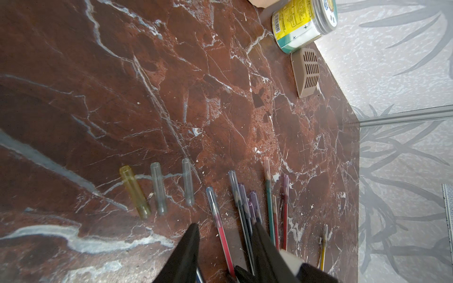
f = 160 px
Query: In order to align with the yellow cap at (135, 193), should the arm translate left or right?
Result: left
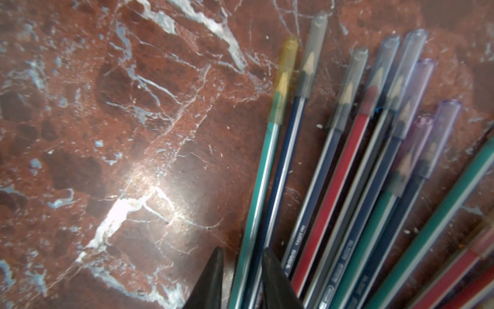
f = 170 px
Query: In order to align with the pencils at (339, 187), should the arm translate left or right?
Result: right
